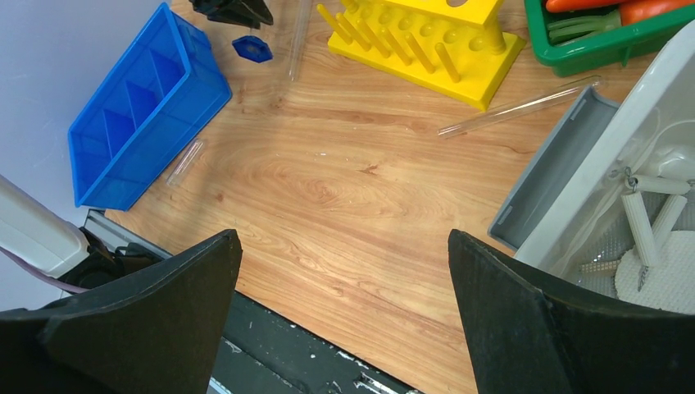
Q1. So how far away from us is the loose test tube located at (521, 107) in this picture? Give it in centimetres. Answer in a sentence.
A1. The depth of the loose test tube located at (521, 107) is 34 centimetres.

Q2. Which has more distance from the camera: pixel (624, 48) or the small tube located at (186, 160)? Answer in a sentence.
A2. Comparing how far the small tube located at (186, 160) and pixel (624, 48) are from the camera, the farther is the small tube located at (186, 160).

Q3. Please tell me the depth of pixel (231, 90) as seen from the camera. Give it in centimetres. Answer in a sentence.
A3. The estimated depth of pixel (231, 90) from the camera is 58 centimetres.

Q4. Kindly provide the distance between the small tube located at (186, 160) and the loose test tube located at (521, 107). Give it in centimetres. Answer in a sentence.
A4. The distance separating the small tube located at (186, 160) and the loose test tube located at (521, 107) is roughly 53 centimetres.

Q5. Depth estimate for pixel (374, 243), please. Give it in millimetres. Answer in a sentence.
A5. Looking through the camera, pixel (374, 243) is about 395 millimetres away.

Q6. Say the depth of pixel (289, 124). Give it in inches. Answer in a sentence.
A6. The z-distance from the camera to pixel (289, 124) is 20 inches.

